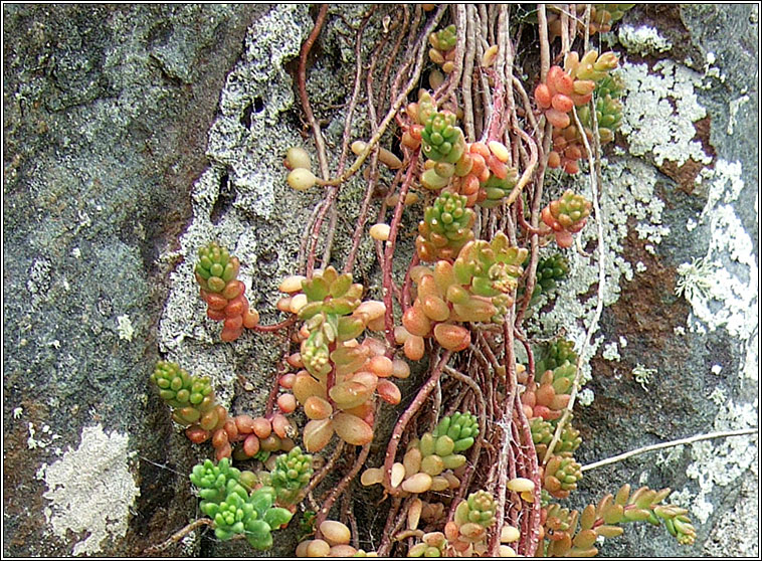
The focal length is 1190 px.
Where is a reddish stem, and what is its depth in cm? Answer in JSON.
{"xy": [391, 249], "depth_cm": 25.1}
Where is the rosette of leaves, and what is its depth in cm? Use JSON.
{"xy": [464, 292], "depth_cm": 22.9}
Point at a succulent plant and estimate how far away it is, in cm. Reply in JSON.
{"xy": [431, 457], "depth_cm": 24.5}
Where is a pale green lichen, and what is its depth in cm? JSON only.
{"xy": [90, 490], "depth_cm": 24.4}
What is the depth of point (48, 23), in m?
0.237
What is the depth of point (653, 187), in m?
0.281
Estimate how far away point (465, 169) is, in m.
0.240
